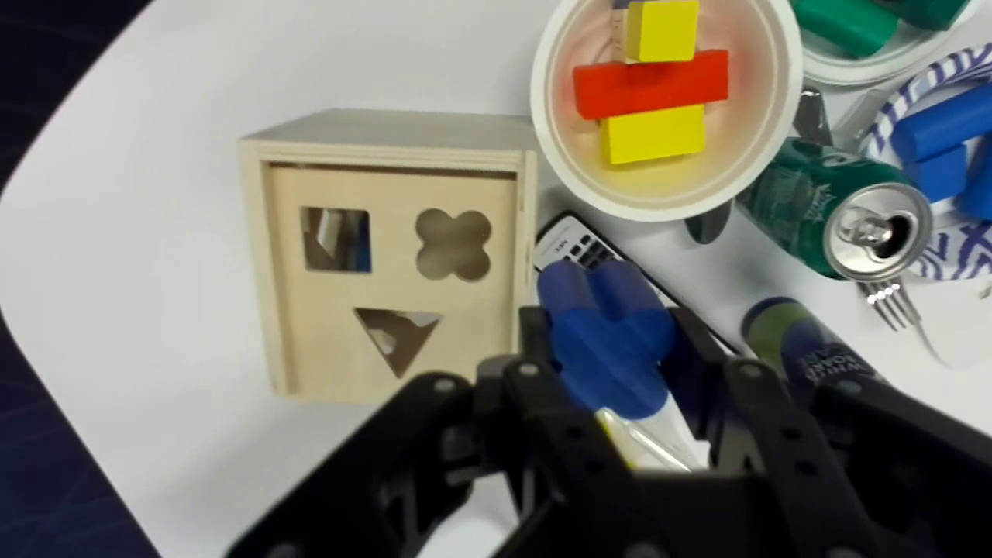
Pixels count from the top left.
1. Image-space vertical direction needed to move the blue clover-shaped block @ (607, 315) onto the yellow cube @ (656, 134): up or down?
up
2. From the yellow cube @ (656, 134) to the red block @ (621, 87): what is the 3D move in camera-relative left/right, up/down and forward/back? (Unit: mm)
24 mm left, 25 mm up, 11 mm back
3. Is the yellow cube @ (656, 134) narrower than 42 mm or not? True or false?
true
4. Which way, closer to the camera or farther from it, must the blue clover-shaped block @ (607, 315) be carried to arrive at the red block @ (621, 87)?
farther
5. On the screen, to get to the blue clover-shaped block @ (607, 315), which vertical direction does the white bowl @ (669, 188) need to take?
down
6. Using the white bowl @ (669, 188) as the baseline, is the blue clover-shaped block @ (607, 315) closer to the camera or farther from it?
closer
